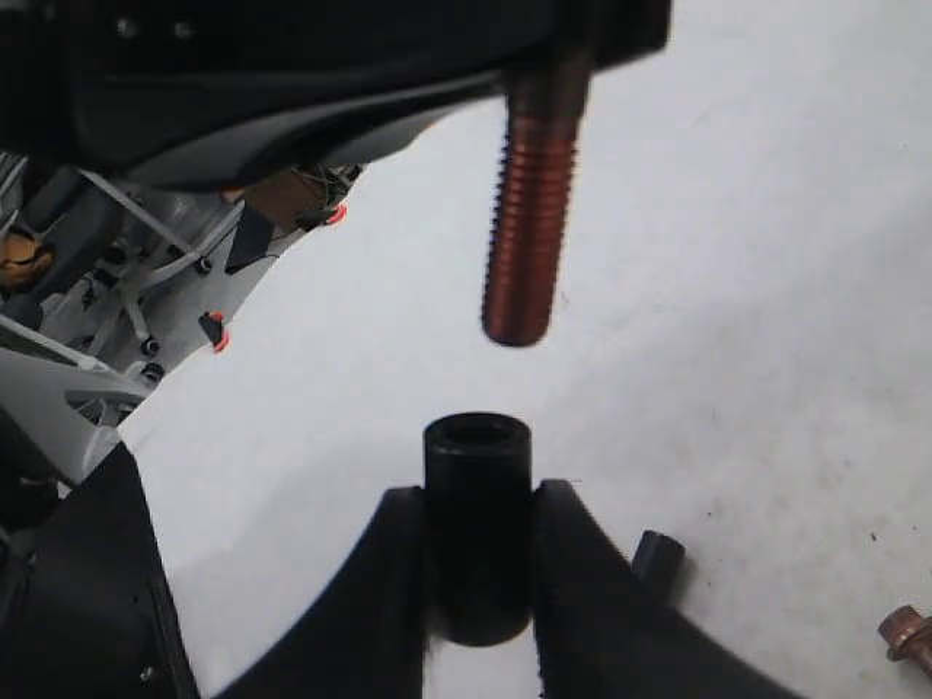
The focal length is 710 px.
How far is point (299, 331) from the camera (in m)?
0.55
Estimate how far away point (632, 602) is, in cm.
8.1
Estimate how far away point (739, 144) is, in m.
0.39
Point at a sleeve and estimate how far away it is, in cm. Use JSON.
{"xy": [476, 481], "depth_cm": 10.7}
